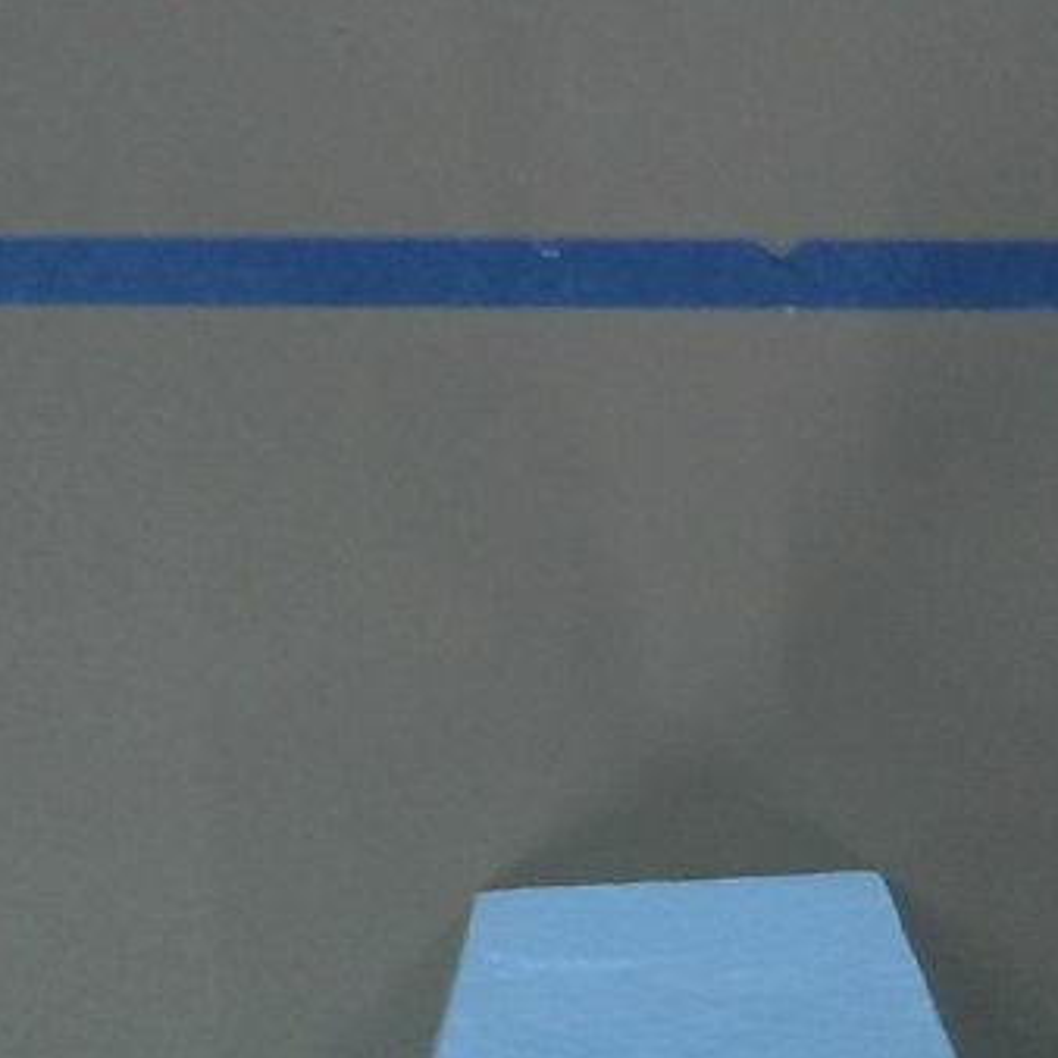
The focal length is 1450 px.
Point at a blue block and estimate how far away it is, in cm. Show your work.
Location: (668, 1043)
Edges: (439, 1043), (950, 1043)
Span in the image = 950 - 439 = 511 px
Physical span ~ 6.0 cm
Distance = focal length * physical span / span in the image = 1450 * 6.0 / 511 = 17.0 cm
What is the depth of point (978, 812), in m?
0.216
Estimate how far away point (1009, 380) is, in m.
0.208
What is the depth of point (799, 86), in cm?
20.3
